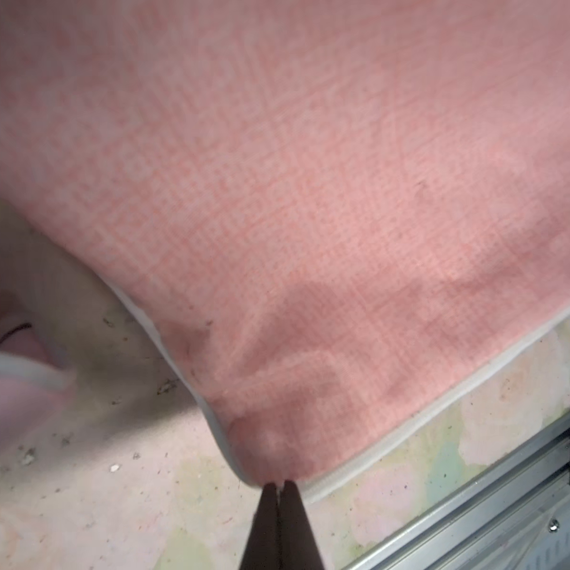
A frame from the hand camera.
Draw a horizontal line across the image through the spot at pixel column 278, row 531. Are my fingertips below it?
no
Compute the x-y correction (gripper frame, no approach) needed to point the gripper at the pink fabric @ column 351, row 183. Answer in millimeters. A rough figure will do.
right by 19 millimetres and up by 75 millimetres
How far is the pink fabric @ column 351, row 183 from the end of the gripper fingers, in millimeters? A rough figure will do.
83 millimetres
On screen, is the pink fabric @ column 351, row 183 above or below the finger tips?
above
